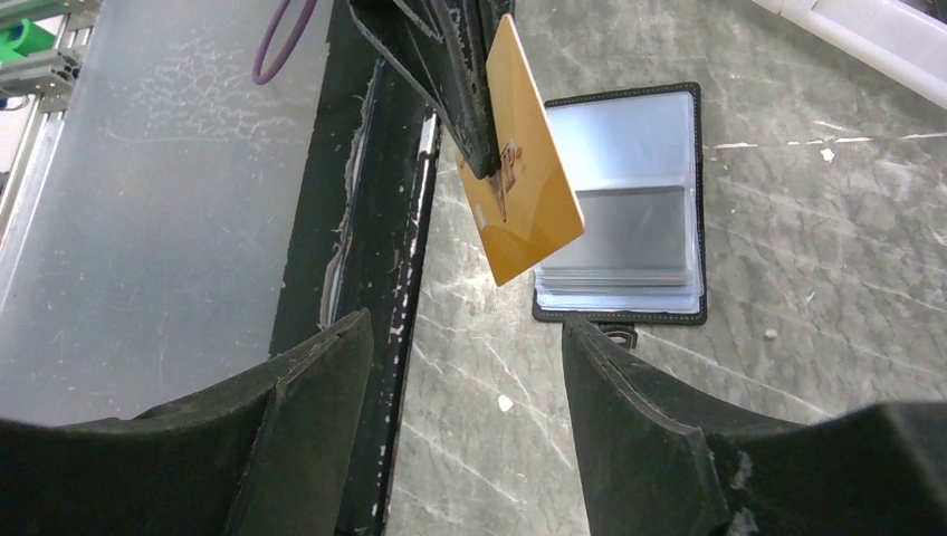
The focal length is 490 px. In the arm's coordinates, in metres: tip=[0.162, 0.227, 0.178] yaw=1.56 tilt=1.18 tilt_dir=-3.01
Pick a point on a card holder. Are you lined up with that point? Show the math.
Card holder: pixel (622, 278)
Going straight down, the gripper lands at: (566, 367)
Error right in the picture ≈ 0.038 m
Error up in the picture ≈ 0.050 m
Picture right, in the arm's axes = (cos(yaw), sin(yaw)) = (cos(1.56), sin(1.56)) = (0.011, 1.000)
Picture up, in the arm's axes = (-sin(yaw), cos(yaw)) = (-1.000, 0.011)
Move = error right · picture right + error up · picture up = 0.038 · (0.011, 1.000) + 0.050 · (-1.000, 0.011) = (-0.050, 0.039) m
Target = tip + move = (0.162, 0.227) + (-0.050, 0.039) = (0.112, 0.266) m
Distance to move = √((-0.050)² + 0.039²) = 0.063 m
Lined up (within 0.02 m)? 0.063 ≥ 0.02, so no
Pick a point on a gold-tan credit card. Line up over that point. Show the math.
Gold-tan credit card: pixel (524, 203)
Going straight down, the gripper lands at: (566, 367)
Error right in the picture ≈ 0.026 m (measured in the arm's xy plane; from this camera angle, the point appears left of the landing spot)
Error up in the picture ≈ 0.028 m
Picture right, in the arm's axes = (cos(yaw), sin(yaw)) = (cos(1.56), sin(1.56)) = (0.011, 1.000)
Picture up, in the arm's axes = (-sin(yaw), cos(yaw)) = (-1.000, 0.011)
Move = error right · picture right + error up · picture up = 0.026 · (0.011, 1.000) + 0.028 · (-1.000, 0.011) = (-0.028, 0.026) m
Target = tip + move = (0.162, 0.227) + (-0.028, 0.026) = (0.134, 0.253) m
Distance to move = √((-0.028)² + 0.026²) = 0.038 m
Lined up already (within 0.02 m)? 0.038 ≥ 0.02, so no
